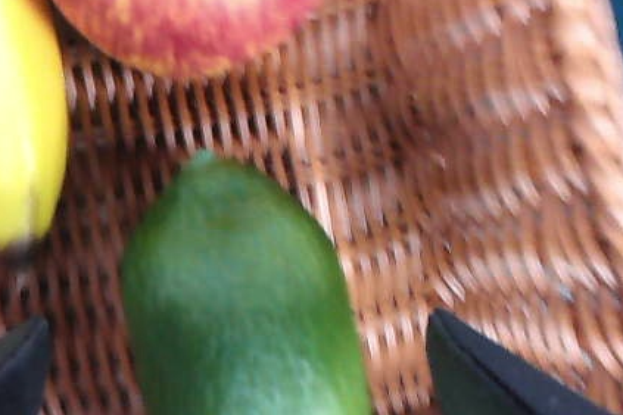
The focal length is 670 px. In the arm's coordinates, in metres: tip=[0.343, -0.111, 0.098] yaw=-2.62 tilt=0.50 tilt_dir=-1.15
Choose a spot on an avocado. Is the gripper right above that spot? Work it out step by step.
Avocado: at (248, 349)
Where the gripper would land: (242, 326)
Error right in the image: about 0.001 m
Error up in the image: about -0.004 m
Image right, in the arm's axes = (cos(yaw), sin(yaw)) = (cos(-2.62), sin(-2.62)) = (-0.867, -0.498)
Image up, in the arm's axes = (-sin(yaw), cos(yaw)) = (0.498, -0.867)
Move = error right * image right + error up * image up = 0.001 * (-0.867, -0.498) + (-0.004) * (0.498, -0.867) = (-0.003, 0.003) m
Target = tip + move = (0.343, -0.111) + (-0.003, 0.003) = (0.340, -0.108) m
Distance to move = sqrt((-0.003)^2 + 0.003^2) = 0.004 m
Lined up (within 0.02 m)? 0.004 < 0.02, so yes
